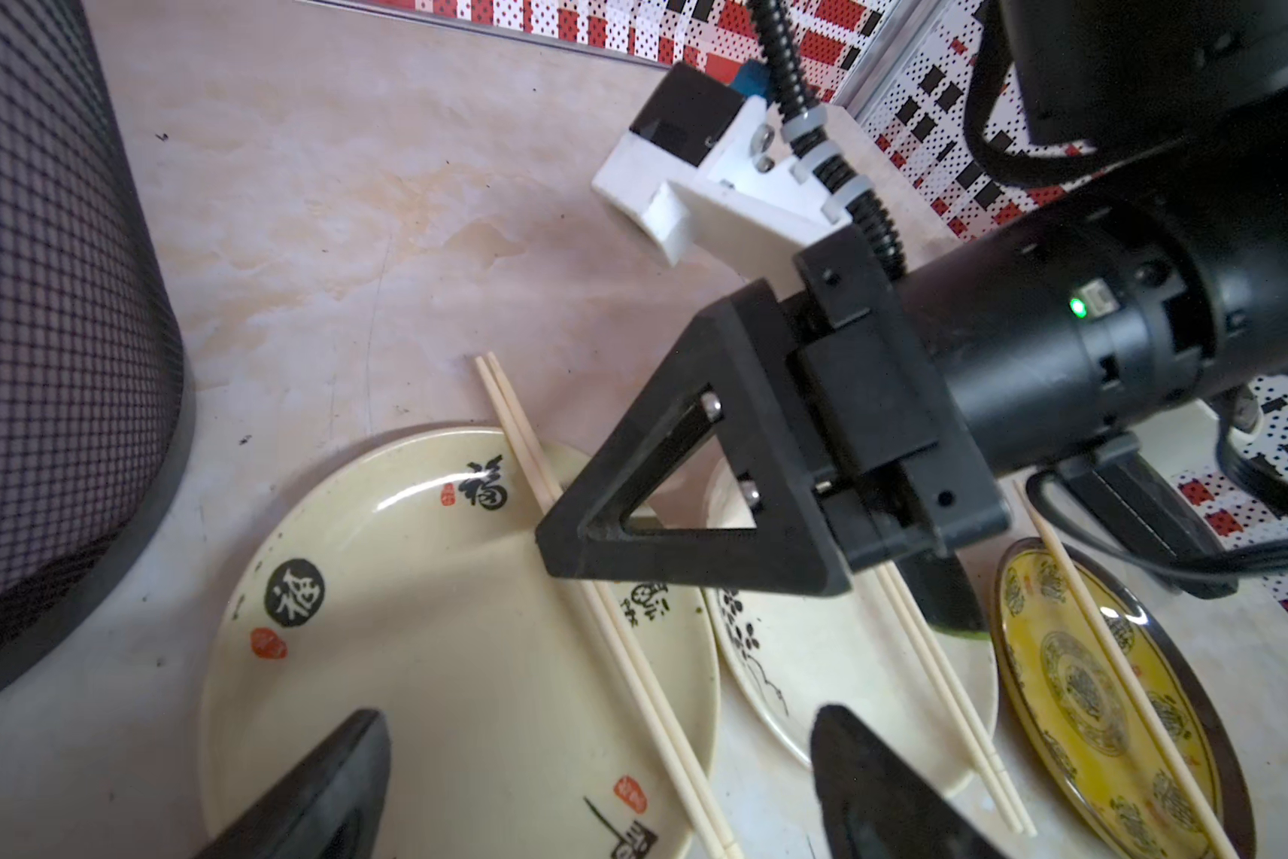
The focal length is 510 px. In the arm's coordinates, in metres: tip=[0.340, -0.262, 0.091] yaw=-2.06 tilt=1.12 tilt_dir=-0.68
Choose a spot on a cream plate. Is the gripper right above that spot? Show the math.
Cream plate: pixel (396, 607)
Going straight down, the gripper lands at: (509, 769)
Offset right in the picture ~ -0.041 m
Offset up in the picture ~ 0.041 m
Picture right, in the arm's axes = (cos(yaw), sin(yaw)) = (cos(-2.06), sin(-2.06)) = (-0.470, -0.883)
Picture up, in the arm's axes = (-sin(yaw), cos(yaw)) = (0.883, -0.470)
Move = offset right * picture right + offset up * picture up = -0.041 * (-0.470, -0.883) + 0.041 * (0.883, -0.470) = (0.055, 0.017) m
Goal = tip + move = (0.340, -0.262) + (0.055, 0.017) = (0.395, -0.245) m
Distance to move = sqrt(0.055**2 + 0.017**2) = 0.058 m
Lined up (within 0.02 m)? 0.058 >= 0.02, so no
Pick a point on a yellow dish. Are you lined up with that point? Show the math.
Yellow dish: pixel (1094, 744)
Going straight down, the gripper lands at: (509, 769)
Offset right in the picture ~ 0.283 m
Offset up in the picture ~ 0.017 m
Picture right, in the arm's axes = (cos(yaw), sin(yaw)) = (cos(-2.06), sin(-2.06)) = (-0.470, -0.883)
Picture up, in the arm's axes = (-sin(yaw), cos(yaw)) = (0.883, -0.470)
Move = offset right * picture right + offset up * picture up = 0.283 * (-0.470, -0.883) + 0.017 * (0.883, -0.470) = (-0.118, -0.258) m
Goal = tip + move = (0.340, -0.262) + (-0.118, -0.258) = (0.222, -0.520) m
Distance to move = sqrt((-0.118)**2 + (-0.258)**2) = 0.284 m
Lined up (within 0.02 m)? 0.284 >= 0.02, so no
